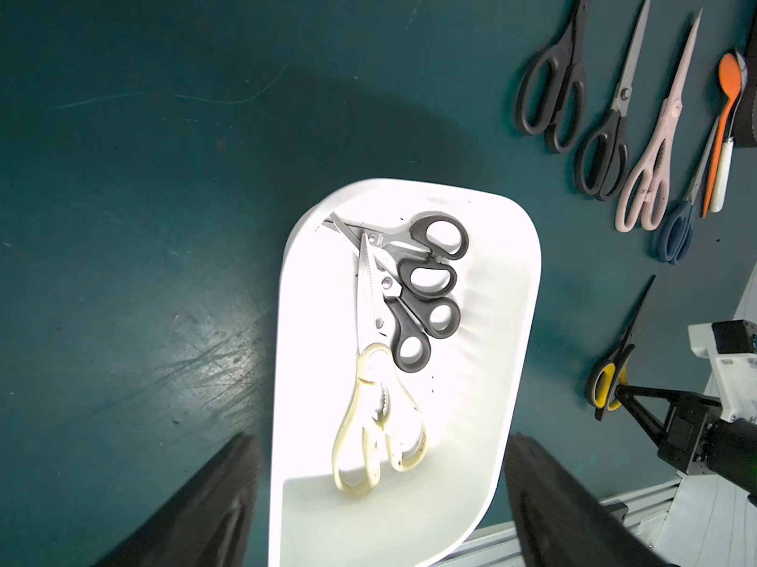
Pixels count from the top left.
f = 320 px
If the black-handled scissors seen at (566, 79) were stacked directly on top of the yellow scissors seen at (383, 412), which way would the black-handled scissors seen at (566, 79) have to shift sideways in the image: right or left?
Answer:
left
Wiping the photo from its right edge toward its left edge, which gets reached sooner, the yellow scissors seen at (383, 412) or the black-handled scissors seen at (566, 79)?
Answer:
the black-handled scissors
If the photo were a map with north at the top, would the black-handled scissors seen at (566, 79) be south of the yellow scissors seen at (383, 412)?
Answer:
no
